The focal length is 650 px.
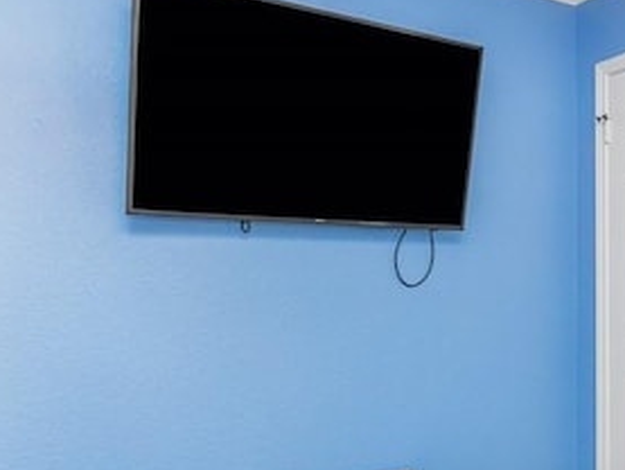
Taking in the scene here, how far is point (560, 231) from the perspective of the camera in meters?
2.72

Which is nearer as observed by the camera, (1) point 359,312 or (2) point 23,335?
(2) point 23,335

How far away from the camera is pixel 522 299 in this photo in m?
2.63

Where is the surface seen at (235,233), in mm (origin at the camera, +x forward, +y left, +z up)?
(2237, 236, -3)

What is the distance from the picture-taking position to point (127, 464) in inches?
81.6

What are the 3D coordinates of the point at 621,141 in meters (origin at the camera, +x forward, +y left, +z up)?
(2.50, -1.27, 0.38)

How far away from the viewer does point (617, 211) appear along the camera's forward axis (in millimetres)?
2511

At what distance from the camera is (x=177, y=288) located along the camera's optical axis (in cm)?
216

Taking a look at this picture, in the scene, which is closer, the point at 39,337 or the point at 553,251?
the point at 39,337

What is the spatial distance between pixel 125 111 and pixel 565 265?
185 centimetres

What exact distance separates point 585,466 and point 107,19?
98.2 inches

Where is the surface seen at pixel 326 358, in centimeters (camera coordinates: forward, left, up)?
(232, -6, -44)

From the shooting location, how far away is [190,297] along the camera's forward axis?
2.17 m

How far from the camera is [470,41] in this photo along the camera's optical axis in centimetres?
259

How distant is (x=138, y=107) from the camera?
1.98 metres

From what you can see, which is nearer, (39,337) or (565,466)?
(39,337)

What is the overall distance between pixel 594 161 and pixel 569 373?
37.0 inches

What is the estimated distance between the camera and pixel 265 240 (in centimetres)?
227

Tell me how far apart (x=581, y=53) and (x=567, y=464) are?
72.4 inches

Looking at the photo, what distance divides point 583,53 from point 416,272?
1277 mm

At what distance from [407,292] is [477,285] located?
33cm
